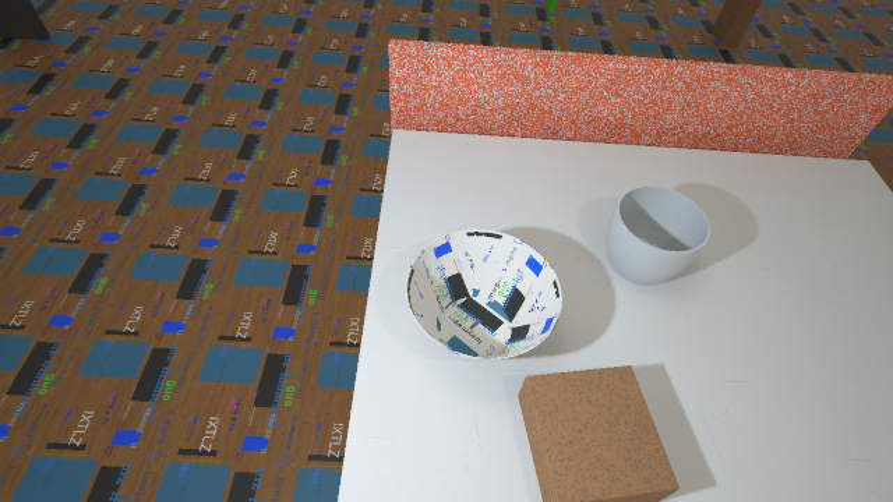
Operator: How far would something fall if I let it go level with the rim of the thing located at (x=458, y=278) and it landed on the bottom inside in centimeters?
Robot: 10.0
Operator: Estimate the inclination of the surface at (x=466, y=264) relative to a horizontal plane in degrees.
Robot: 63
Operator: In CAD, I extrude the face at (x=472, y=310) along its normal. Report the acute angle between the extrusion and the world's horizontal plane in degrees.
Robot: 90
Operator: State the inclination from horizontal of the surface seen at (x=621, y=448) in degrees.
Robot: 0
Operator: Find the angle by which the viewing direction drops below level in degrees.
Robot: 51
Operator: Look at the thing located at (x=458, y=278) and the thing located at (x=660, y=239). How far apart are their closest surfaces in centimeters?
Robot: 13.9
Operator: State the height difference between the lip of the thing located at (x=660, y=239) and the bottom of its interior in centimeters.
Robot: 10.3
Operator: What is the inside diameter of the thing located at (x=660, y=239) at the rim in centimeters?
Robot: 13.2
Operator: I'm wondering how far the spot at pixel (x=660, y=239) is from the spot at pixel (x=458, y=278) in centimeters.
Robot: 36.6
